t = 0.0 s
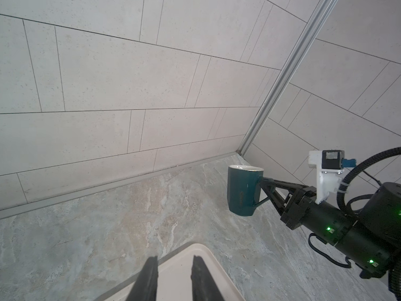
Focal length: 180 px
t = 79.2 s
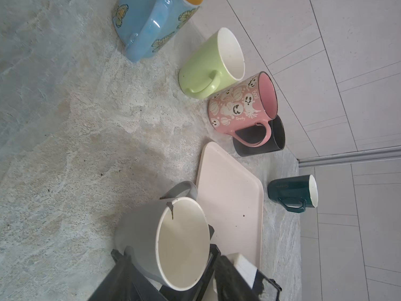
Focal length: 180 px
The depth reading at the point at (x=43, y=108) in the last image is 7.2 inches.
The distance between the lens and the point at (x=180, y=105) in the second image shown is 14.0 inches.
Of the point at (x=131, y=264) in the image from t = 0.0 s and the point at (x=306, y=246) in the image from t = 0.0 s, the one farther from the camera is the point at (x=306, y=246) in the image from t = 0.0 s.
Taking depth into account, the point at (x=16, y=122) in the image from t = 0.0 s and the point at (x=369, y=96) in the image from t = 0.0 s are 34.1 inches apart.
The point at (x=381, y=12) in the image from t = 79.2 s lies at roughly 17.0 inches from the camera.
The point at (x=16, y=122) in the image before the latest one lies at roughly 10.8 inches from the camera.
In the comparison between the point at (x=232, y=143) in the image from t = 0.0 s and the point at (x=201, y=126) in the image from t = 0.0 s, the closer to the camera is the point at (x=201, y=126) in the image from t = 0.0 s.
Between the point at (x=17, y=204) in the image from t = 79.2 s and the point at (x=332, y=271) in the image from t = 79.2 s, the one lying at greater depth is the point at (x=332, y=271) in the image from t = 79.2 s.
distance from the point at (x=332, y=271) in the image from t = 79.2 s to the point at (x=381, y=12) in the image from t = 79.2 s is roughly 29.6 inches
